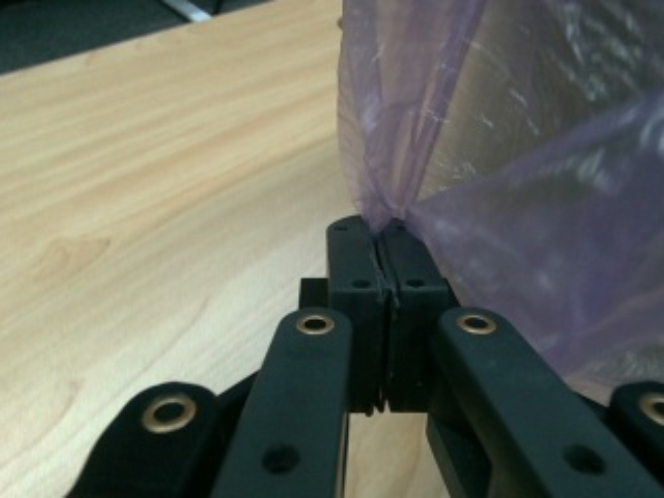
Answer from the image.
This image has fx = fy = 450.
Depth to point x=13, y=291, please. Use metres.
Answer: 0.209 metres.
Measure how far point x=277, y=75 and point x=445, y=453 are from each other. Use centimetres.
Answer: 32.7 centimetres.
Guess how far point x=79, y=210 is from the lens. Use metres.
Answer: 0.243 metres.
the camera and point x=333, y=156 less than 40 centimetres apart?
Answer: Yes.
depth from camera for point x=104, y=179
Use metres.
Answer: 0.260 metres.
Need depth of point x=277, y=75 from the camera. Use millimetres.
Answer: 349 millimetres.
